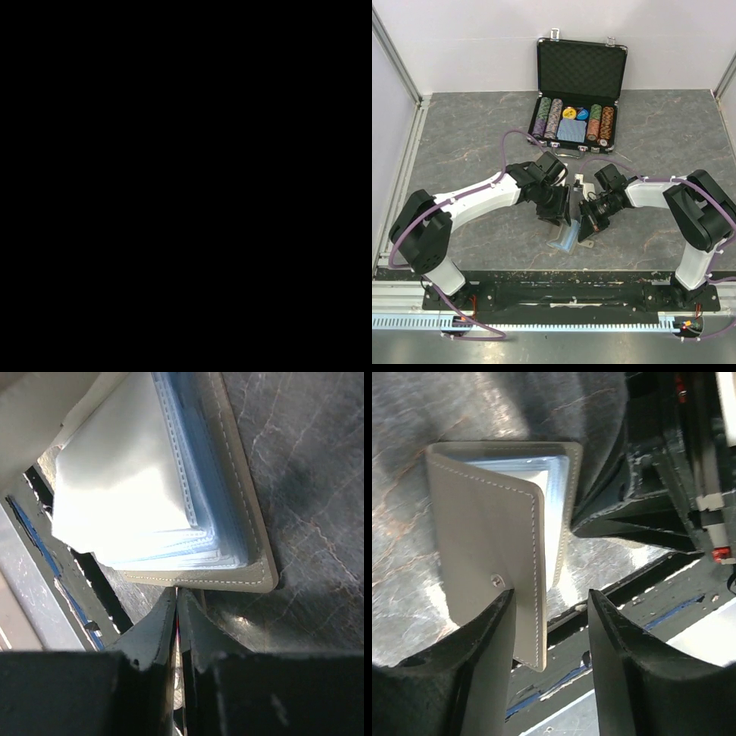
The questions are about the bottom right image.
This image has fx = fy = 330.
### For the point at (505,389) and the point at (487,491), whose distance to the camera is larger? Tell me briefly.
Probably the point at (505,389).

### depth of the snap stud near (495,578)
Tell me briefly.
About 158 mm from the camera.

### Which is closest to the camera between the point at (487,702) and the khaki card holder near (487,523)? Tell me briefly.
Going with the point at (487,702).

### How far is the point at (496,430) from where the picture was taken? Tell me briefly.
It's roughly 167 mm from the lens.

